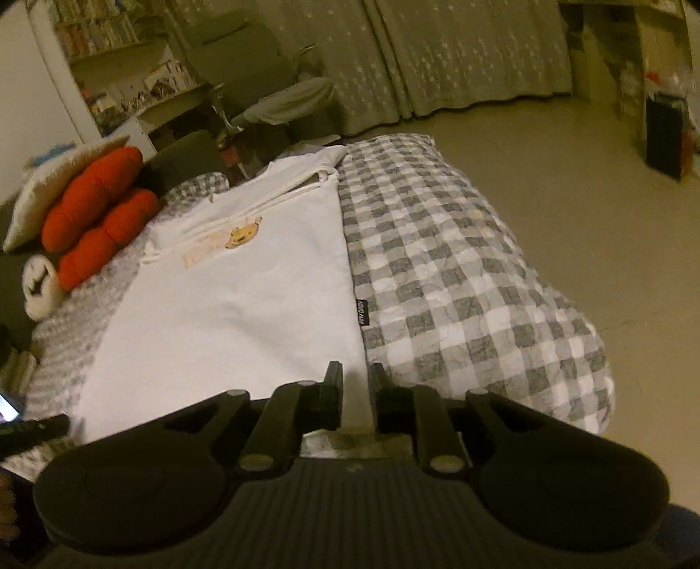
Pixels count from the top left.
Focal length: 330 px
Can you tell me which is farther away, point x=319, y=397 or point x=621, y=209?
point x=621, y=209
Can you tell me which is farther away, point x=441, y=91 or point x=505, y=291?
point x=441, y=91
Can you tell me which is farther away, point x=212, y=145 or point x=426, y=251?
point x=212, y=145
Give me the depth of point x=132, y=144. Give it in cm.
108.1 centimeters
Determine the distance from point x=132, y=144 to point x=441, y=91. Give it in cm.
164.0 centimeters
